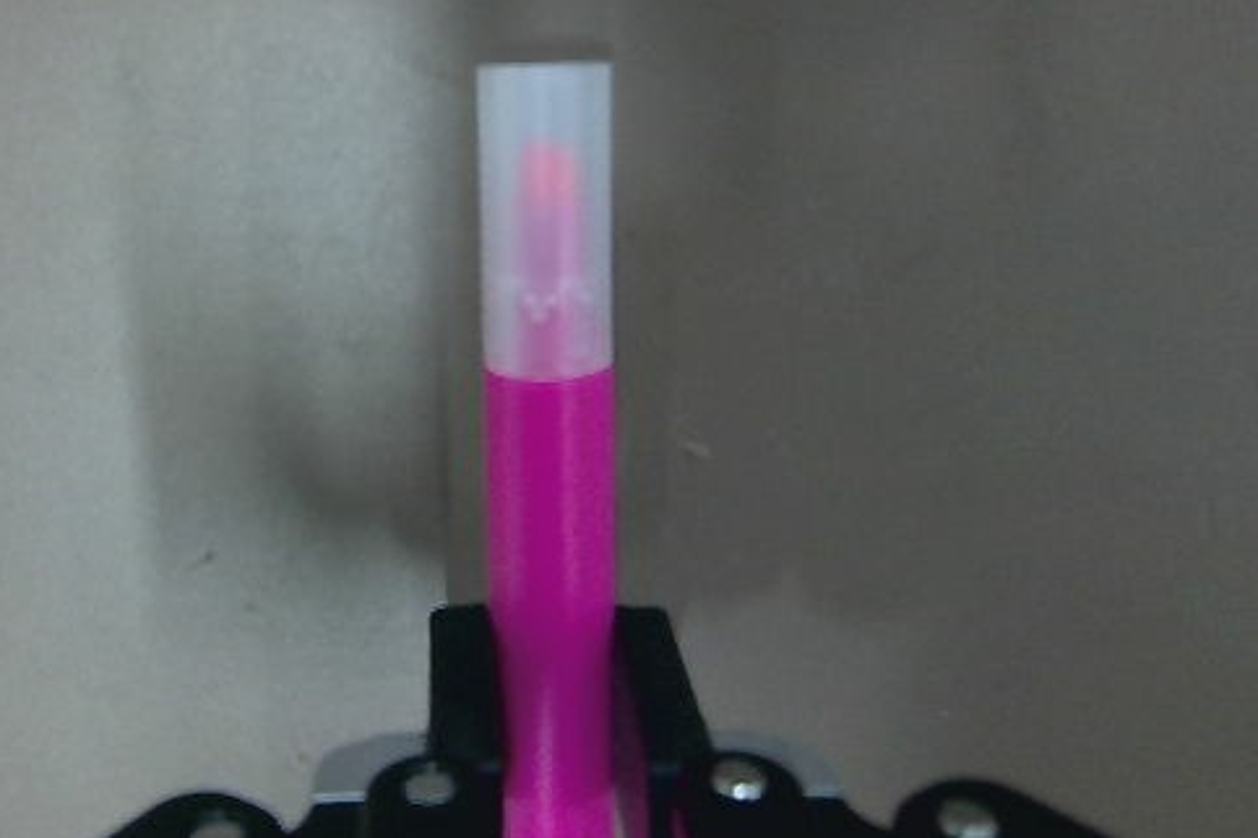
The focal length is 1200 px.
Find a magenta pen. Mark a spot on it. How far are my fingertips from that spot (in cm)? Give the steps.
Where the fingertips would meet: pixel (548, 683), depth ≈ 16.0 cm
Magenta pen: pixel (543, 115), depth ≈ 14.2 cm
Ahead = object depth − fingertip depth = 14.2 − 16.0 = -1.8 cm
Right of the fingertips ≈ -0.2 cm
Down from the fingertips ≈ -7.4 cm
Total distance = √(ahead² + right² + down²) = √((-1.8)² + (-0.2)² + (-7.4)²) = 7.6 cm
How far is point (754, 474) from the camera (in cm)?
16.7
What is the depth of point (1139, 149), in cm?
15.8
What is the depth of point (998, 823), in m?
0.10
